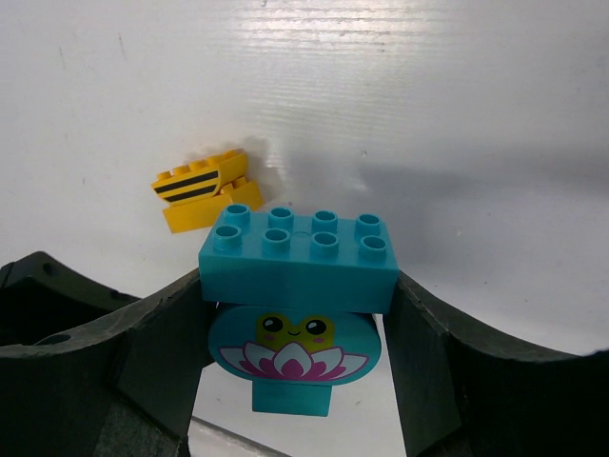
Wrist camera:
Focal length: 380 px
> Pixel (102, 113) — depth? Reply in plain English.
In camera coordinates, pixel (102, 113) has a depth of 29.0 cm.
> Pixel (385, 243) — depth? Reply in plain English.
In camera coordinates, pixel (385, 243) has a depth of 12.7 cm.
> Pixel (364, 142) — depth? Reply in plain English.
In camera coordinates, pixel (364, 142) has a depth of 22.1 cm.
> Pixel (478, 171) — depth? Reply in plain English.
In camera coordinates, pixel (478, 171) has a depth of 20.4 cm.
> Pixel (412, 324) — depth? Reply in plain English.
In camera coordinates, pixel (412, 324) has a depth of 9.9 cm.
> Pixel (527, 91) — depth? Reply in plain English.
In camera coordinates, pixel (527, 91) has a depth of 18.0 cm.
